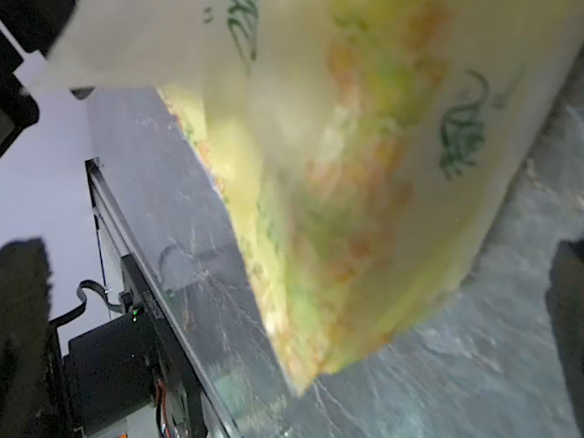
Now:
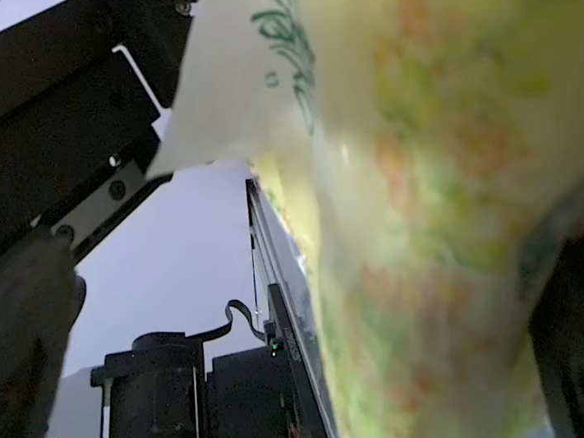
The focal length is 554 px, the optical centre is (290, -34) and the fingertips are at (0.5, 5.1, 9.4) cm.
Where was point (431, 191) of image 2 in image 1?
[381, 78]
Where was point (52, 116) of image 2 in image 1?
out of view
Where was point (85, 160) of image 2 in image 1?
out of view
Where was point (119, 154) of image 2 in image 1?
out of view
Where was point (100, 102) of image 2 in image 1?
out of view
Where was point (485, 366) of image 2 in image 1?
[407, 211]
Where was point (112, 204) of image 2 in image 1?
out of view
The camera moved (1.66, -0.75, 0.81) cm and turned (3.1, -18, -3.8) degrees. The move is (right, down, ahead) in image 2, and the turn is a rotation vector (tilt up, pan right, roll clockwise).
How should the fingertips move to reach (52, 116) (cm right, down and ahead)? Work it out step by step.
Match in image 1: out of view, so can't triangulate
Estimated depth ~ 15.9 cm
Right of the camera ~ -6.9 cm
Down from the camera ~ 4.0 cm
From the fingertips = (right, down, depth) - fingertips = (-6.9, 4.0, 15.9) - (0.5, 5.1, 9.4) = (-7.4, -1.1, 6.5) cm
Would the fingertips close on that exact spot? no
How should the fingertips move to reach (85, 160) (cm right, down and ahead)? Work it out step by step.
Match in image 1: out of view, so can't triangulate
Estimated depth ~ 16.3 cm
Right of the camera ~ -6.1 cm
Down from the camera ~ 5.4 cm
From the fingertips = (right, down, depth) - fingertips = (-6.1, 5.4, 16.3) - (0.5, 5.1, 9.4) = (-6.6, 0.3, 6.9) cm
Would the fingertips close on that exact spot? no
